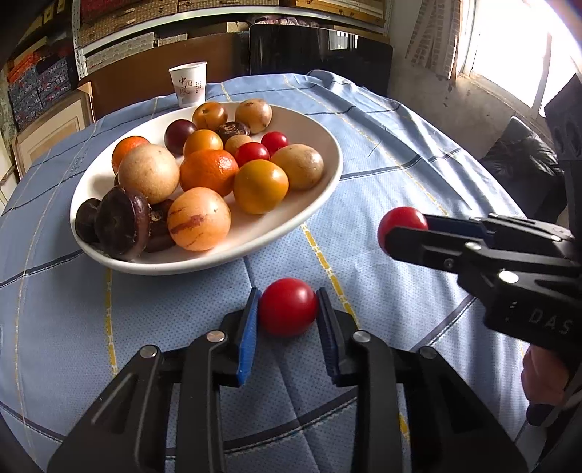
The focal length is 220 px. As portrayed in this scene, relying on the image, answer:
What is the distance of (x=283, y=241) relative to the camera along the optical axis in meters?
0.160

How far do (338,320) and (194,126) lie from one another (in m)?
0.226

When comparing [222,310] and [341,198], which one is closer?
[222,310]

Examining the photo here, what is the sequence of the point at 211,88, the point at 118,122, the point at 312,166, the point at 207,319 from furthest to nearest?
the point at 211,88
the point at 118,122
the point at 312,166
the point at 207,319

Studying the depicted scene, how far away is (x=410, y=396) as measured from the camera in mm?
56

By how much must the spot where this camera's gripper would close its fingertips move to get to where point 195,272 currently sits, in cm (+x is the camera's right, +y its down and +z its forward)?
(-6.1, -1.3, 1.0)

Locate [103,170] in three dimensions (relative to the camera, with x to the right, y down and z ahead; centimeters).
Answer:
(-19.5, -7.3, 16.9)

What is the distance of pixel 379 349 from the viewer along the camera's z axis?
0.069 m

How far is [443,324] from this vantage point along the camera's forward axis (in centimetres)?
12.5

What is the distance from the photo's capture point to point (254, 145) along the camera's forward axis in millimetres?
175

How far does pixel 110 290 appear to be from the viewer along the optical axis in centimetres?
12.2

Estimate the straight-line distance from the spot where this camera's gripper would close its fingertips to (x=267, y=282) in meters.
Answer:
0.018

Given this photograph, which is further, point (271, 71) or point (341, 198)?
point (271, 71)

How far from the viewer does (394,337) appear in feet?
0.395

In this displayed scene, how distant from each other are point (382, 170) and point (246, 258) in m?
0.183

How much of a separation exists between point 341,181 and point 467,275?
0.521 ft

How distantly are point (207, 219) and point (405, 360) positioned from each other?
0.379 ft

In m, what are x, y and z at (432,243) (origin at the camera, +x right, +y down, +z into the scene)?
(0.068, 0.002, 0.090)

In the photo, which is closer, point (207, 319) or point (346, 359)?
point (346, 359)

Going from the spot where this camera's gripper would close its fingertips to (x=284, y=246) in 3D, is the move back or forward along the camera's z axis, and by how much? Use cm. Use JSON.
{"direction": "forward", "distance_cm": 2.7}

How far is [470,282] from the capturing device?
2.76 inches

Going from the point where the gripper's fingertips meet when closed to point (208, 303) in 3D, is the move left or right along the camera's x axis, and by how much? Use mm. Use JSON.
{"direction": "left", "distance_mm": 48}

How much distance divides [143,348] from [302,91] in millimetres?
510

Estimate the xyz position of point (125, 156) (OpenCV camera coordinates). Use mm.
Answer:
(-105, -54, 109)

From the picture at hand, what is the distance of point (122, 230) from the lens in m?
0.096

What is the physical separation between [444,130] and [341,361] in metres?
1.571

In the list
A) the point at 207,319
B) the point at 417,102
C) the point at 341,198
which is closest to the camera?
the point at 207,319
